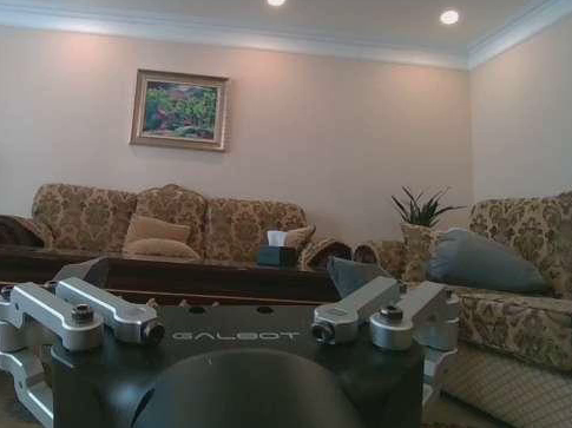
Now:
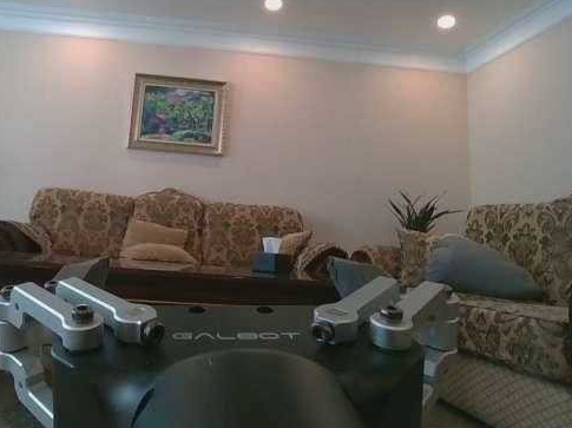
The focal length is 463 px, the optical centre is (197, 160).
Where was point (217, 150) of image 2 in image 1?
[219, 146]
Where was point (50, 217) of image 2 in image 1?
[52, 212]
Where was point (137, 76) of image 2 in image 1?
[139, 71]
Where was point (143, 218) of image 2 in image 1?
[145, 214]
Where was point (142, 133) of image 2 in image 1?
[144, 129]
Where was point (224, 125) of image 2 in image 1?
[227, 121]
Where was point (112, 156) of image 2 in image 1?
[114, 152]
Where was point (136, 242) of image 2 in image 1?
[138, 237]
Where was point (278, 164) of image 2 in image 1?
[281, 160]
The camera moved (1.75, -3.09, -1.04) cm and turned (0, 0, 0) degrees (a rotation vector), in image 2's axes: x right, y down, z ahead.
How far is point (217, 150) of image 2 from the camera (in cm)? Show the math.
In image 1: (219, 146)
Lens distortion: small
Corrected for the turn = (219, 146) rotated by (0, 0, 0) degrees = (219, 146)
Disparity in y = 146 - 150 = -4 px, too small to triangulate
Estimated depth ≈ 382.5 cm
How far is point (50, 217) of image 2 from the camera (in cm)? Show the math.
In image 1: (52, 212)
Lens distortion: small
Corrected for the turn = (52, 212) rotated by (0, 0, 0) degrees = (52, 212)
Disparity in y = 212 - 217 = -5 px, too small to triangulate
Estimated depth ≈ 332.2 cm
